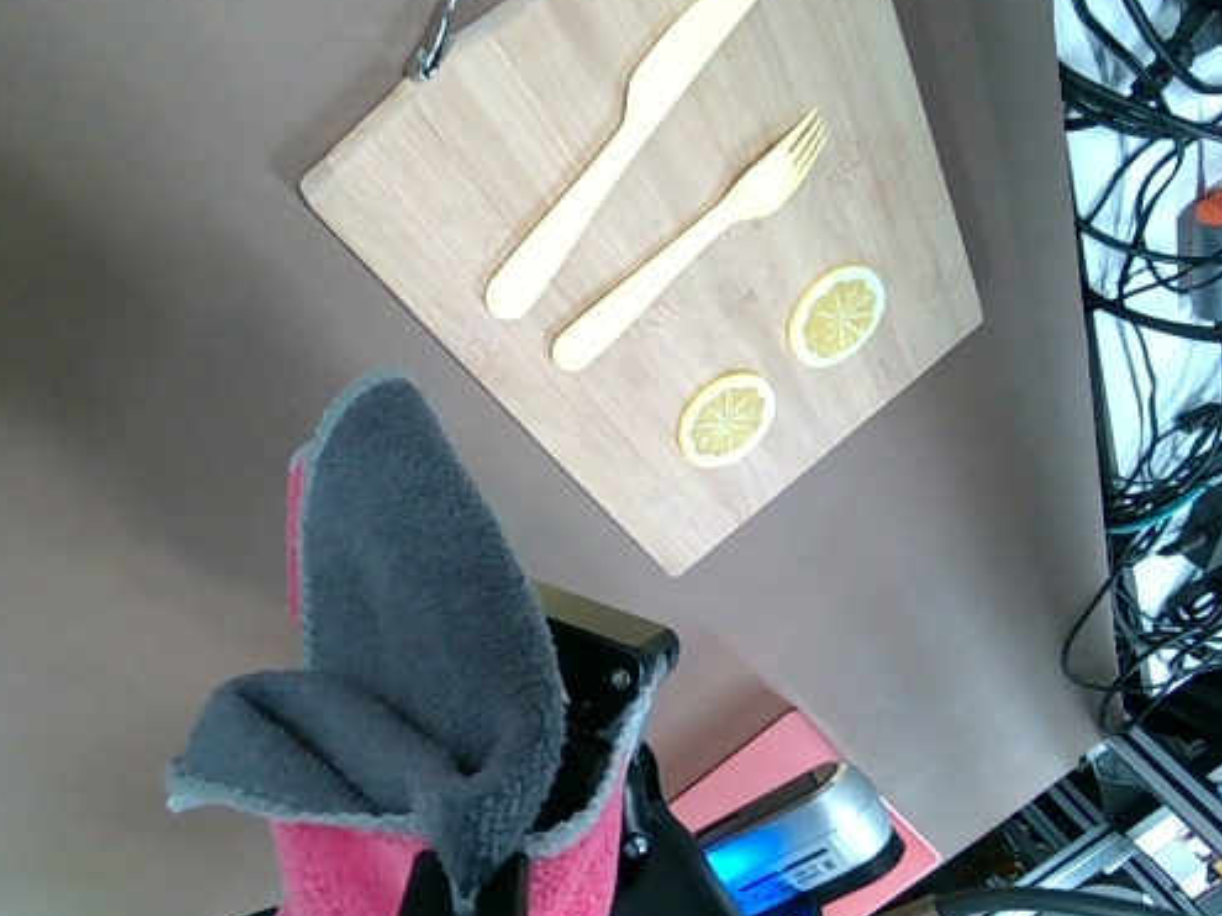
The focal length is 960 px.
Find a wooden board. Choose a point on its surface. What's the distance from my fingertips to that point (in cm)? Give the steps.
Where the fingertips would meet: pixel (468, 908), depth ≈ 16.4 cm
Wooden board: pixel (457, 164), depth ≈ 38.3 cm
Forward = object depth − fingertip depth = 38.3 − 16.4 = 21.9 cm
Right of the fingertips ≈ -1.8 cm
Down from the fingertips ≈ -21.5 cm
Total distance = √(forward² + right² + down²) = √(21.9² + (-1.8)² + (-21.5)²) = 30.7 cm
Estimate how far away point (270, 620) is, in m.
0.50
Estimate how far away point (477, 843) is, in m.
0.15
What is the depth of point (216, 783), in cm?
18.7
